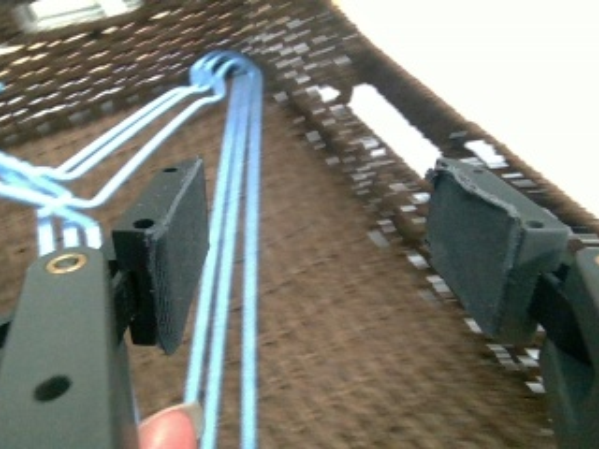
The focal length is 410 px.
The depth of the spot at column 68, row 223 is 10.4 inches.
Measured from the camera, the spot at column 362, row 268 is 10.7 inches away.
The distance from the camera to the spot at column 92, row 30 is 11.2 inches.
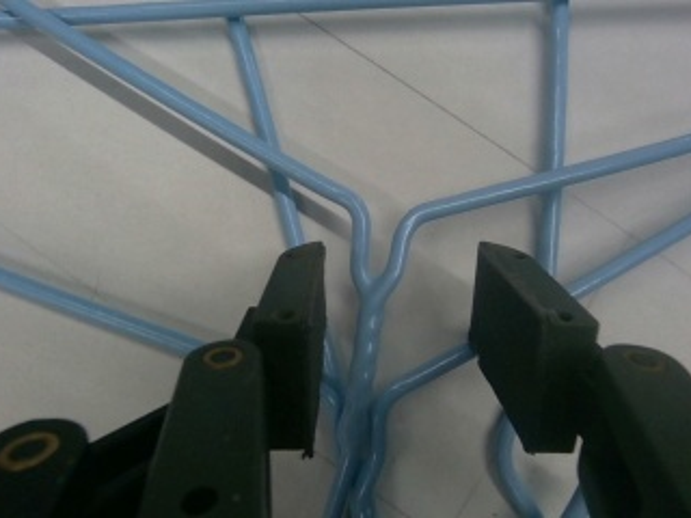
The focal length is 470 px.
The depth of the spot at column 629, row 219 is 4.9 inches.
Measured from the camera, the spot at column 290, row 324 is 2.8 inches away.
The distance from the camera to the spot at column 128, row 227 is 4.7 inches.
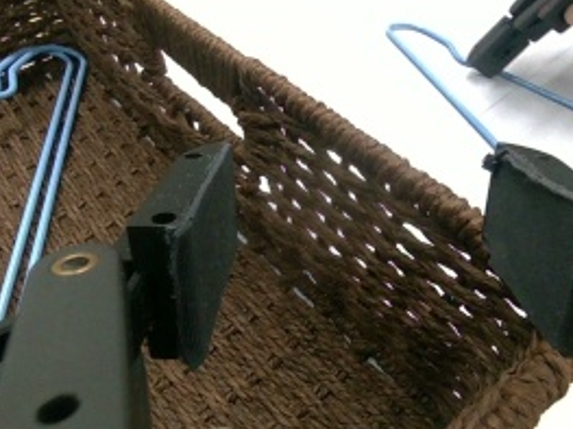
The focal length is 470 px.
The depth of the spot at column 436, row 279 is 5.9 inches.
Measured from the camera, the spot at column 519, row 170 is 3.7 inches away.
The distance from the camera to the spot at column 264, row 44 is 15.2 inches.
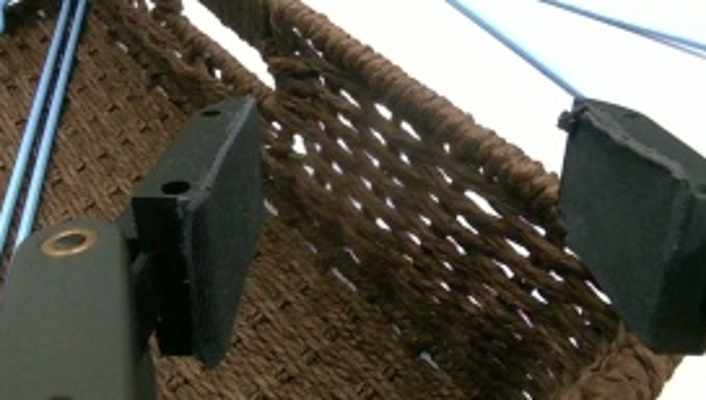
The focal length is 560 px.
The depth of the spot at column 699, row 235 is 3.0 inches.
Measured from the camera, the brown woven wicker basket at column 372, row 151 is 7.1 inches away.
The distance from the camera to the spot at column 170, row 276 is 3.2 inches.
